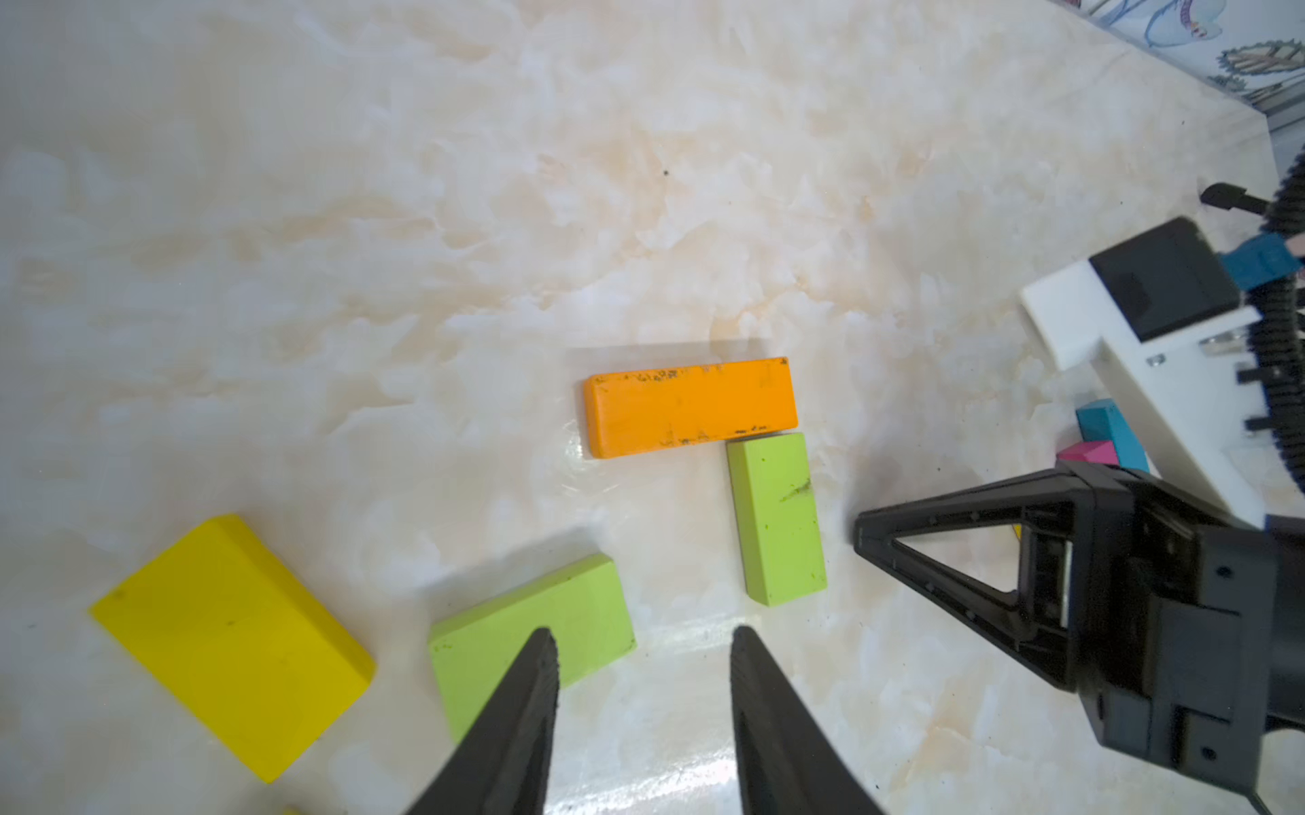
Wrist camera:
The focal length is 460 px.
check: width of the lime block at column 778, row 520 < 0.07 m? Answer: Yep
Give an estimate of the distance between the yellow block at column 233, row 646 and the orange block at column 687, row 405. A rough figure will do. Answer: About 0.15 m, straight-line.
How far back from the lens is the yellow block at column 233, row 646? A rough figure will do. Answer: Approximately 0.12 m.
